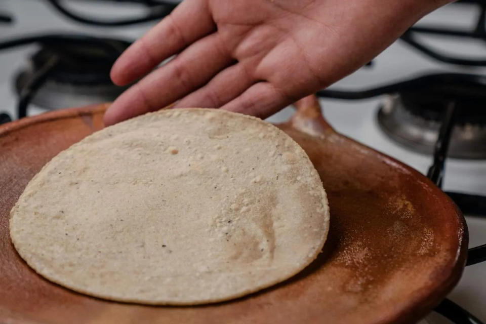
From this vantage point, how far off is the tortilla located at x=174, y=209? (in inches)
15.3

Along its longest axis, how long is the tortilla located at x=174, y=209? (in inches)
5.8

